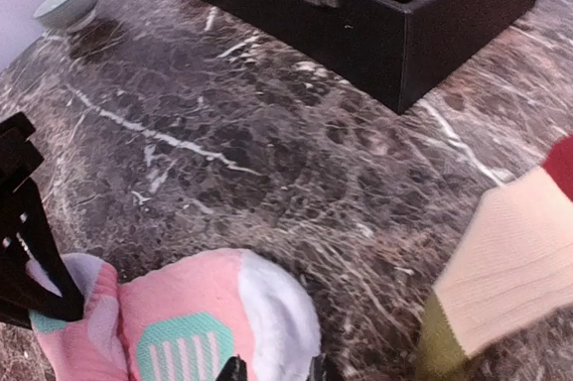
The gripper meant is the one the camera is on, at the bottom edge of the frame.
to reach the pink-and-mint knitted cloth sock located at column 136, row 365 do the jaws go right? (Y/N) N
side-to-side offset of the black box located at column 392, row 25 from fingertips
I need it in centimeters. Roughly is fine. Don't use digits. Six centimetres right
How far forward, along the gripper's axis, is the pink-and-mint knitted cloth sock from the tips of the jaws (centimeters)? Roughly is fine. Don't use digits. Three centimetres
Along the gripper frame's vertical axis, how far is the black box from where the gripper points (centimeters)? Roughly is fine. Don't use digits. Ten centimetres up
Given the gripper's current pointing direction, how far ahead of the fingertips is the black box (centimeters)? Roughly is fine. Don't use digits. Eleven centimetres
